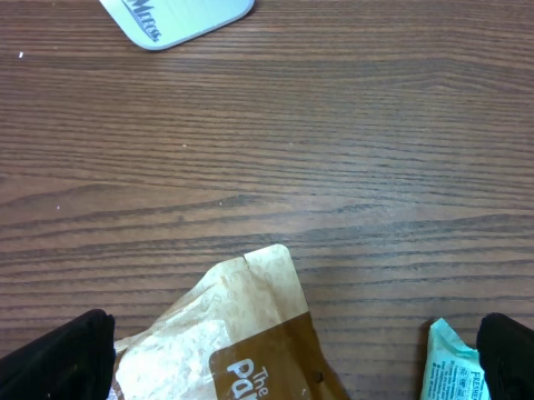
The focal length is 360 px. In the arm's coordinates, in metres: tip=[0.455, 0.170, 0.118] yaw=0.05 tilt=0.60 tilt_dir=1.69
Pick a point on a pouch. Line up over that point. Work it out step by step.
Pouch: pixel (450, 372)
Where the gripper would land: (316, 291)
Error right in the picture ≈ 0.067 m
Error up in the picture ≈ -0.037 m
Picture right, in the arm's axes = (cos(yaw), sin(yaw)) = (cos(0.05), sin(0.05)) = (0.999, 0.050)
Picture up, in the arm's axes = (-sin(yaw), cos(yaw)) = (-0.050, 0.999)
Move = error right × picture right + error up × picture up = 0.067 × (0.999, 0.050) + (-0.037) × (-0.050, 0.999) = (0.069, -0.034) m
Goal = tip + move = (0.455, 0.170) + (0.069, -0.034) = (0.524, 0.136) m
Length of the move = √(0.069² + (-0.034)²) = 0.077 m
Lined up to begin with (within 0.02 m)? 0.077 ≥ 0.02, so no
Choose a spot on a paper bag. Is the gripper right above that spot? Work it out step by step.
Paper bag: pixel (254, 332)
Where the gripper would land: (316, 291)
Error right in the picture ≈ -0.033 m
Error up in the picture ≈ -0.020 m
Picture right, in the arm's axes = (cos(yaw), sin(yaw)) = (cos(0.05), sin(0.05)) = (0.999, 0.050)
Picture up, in the arm's axes = (-sin(yaw), cos(yaw)) = (-0.050, 0.999)
Move = error right × picture right + error up × picture up = -0.033 × (0.999, 0.050) + (-0.020) × (-0.050, 0.999) = (-0.032, -0.022) m
Goal = tip + move = (0.455, 0.170) + (-0.032, -0.022) = (0.423, 0.148) m
Length of the move = √((-0.032)² + (-0.022)²) = 0.039 m
Lined up (within 0.02 m)? 0.039 ≥ 0.02, so no
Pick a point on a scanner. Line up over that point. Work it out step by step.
Scanner: pixel (176, 17)
Where the gripper would land: (316, 291)
Error right in the picture ≈ -0.090 m
Error up in the picture ≈ 0.175 m
Picture right, in the arm's axes = (cos(yaw), sin(yaw)) = (cos(0.05), sin(0.05)) = (0.999, 0.050)
Picture up, in the arm's axes = (-sin(yaw), cos(yaw)) = (-0.050, 0.999)
Move = error right × picture right + error up × picture up = -0.090 × (0.999, 0.050) + 0.175 × (-0.050, 0.999) = (-0.099, 0.170) m
Goal = tip + move = (0.455, 0.170) + (-0.099, 0.170) = (0.356, 0.340) m
Length of the move = √((-0.099)² + 0.170²) = 0.197 m
Lined up to begin with (within 0.02 m)? 0.197 ≥ 0.02, so no
